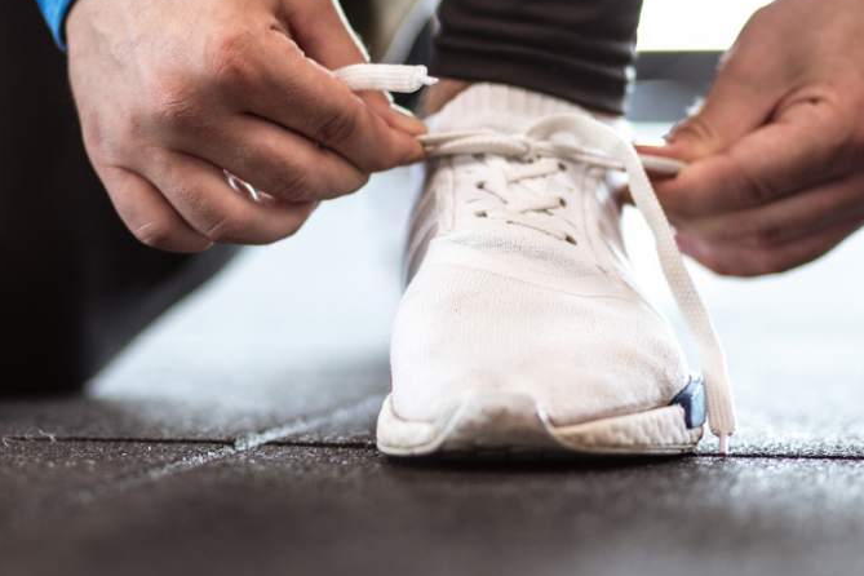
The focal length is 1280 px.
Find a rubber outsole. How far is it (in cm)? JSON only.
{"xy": [540, 434], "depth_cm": 40.0}
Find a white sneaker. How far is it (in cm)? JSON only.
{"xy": [539, 296], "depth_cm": 46.0}
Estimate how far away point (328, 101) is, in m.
0.475
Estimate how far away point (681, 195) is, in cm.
55.3
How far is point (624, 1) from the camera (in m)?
0.568
